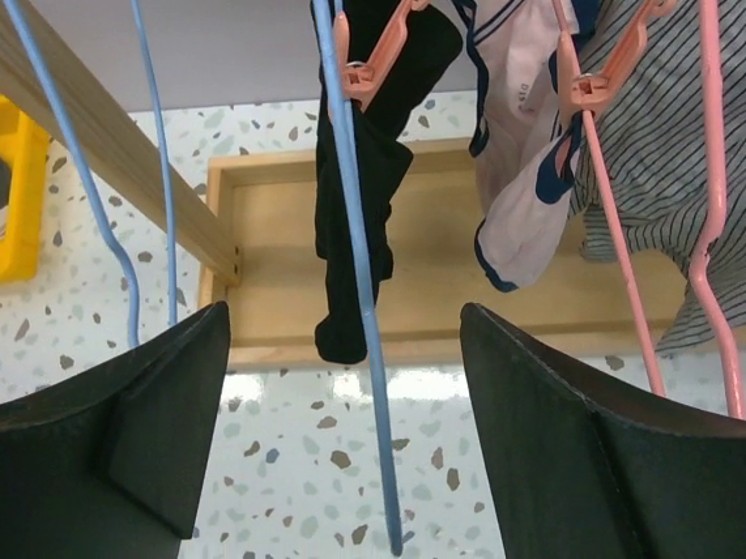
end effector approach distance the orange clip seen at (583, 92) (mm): 116
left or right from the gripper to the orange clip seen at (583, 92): right
